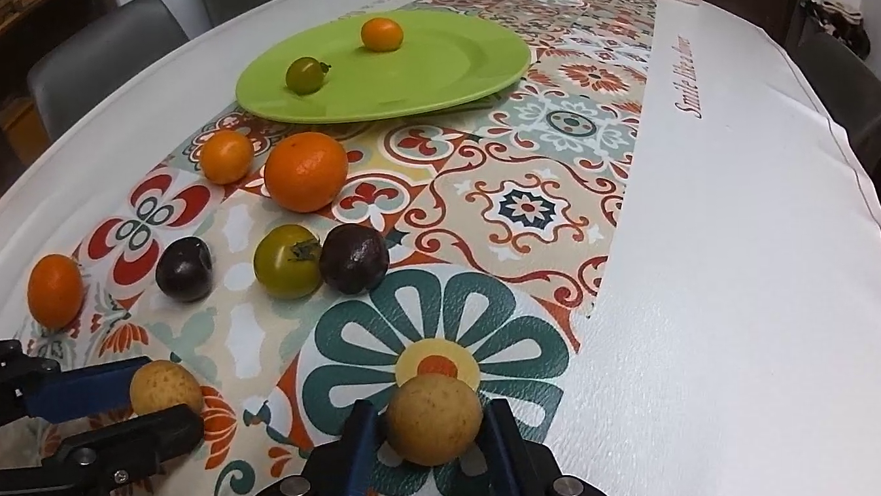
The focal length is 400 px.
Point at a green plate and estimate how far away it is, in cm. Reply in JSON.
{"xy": [451, 59], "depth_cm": 26.8}
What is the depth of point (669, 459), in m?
0.12
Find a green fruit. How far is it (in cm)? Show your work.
Location: (288, 254)
Opposite edges: (285, 224), (288, 299)
Span in the image = √((288 - 285)² + (299 - 224)²) = 75 px
Real span ≈ 2.9 cm
Distance from the camera = focal length × real span / span in the image = 400 × 2.9 / 75 = 15.5 cm
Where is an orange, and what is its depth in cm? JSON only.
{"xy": [306, 169], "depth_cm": 16.3}
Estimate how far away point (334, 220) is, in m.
0.18
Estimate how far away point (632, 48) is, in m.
0.32
